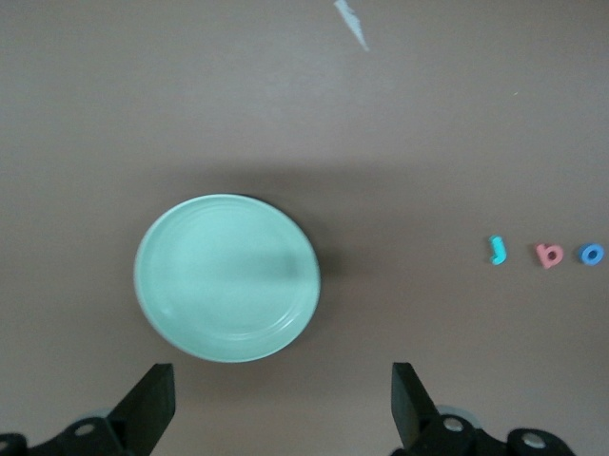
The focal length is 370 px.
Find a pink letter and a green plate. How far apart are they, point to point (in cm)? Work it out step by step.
Pink letter: pixel (550, 254), depth ≈ 42.5 cm
Green plate: pixel (226, 277), depth ≈ 42.1 cm
Gap in the image plane ≈ 37.5 cm
Depth gap = 42.5 − 42.1 = 0.4 cm
Distance = √(gap in the image plane² + depth gap²) = √(37.5² + 0.4²) = 37.5 cm
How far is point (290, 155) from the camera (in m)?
0.389
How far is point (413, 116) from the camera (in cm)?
37.9
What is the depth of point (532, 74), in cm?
37.0
